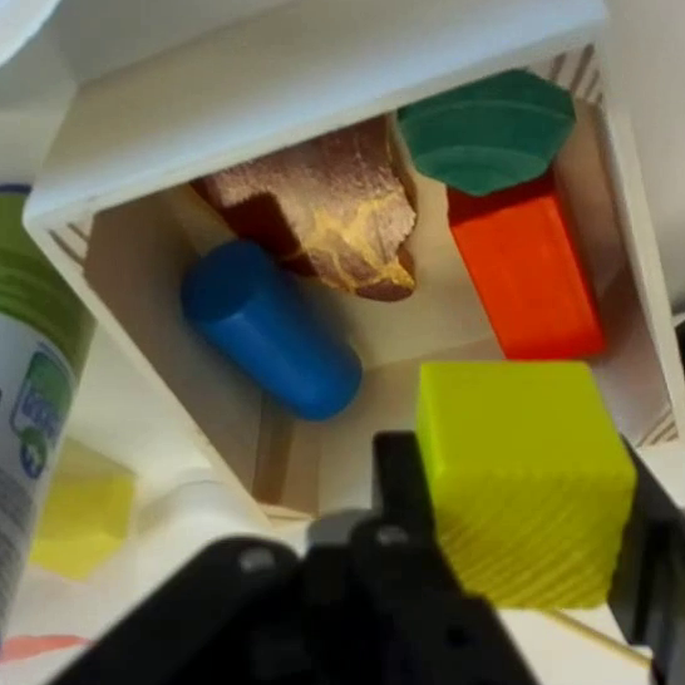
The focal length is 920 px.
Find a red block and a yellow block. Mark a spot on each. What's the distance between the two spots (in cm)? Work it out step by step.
Red block: pixel (530, 267), depth ≈ 23.6 cm
Yellow block: pixel (521, 458), depth ≈ 14.4 cm
Gap in the image plane ≈ 4.8 cm
Depth gap = 23.6 − 14.4 = 9.2 cm
Total distance = √(gap in the image plane² + depth gap²) = √(4.8² + 9.2²) = 10.4 cm
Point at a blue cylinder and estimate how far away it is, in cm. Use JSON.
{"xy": [271, 329], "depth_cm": 24.5}
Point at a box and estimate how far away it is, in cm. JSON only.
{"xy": [323, 58], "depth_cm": 18.9}
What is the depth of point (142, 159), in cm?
18.3
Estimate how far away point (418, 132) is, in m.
0.199
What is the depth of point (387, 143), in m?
0.225
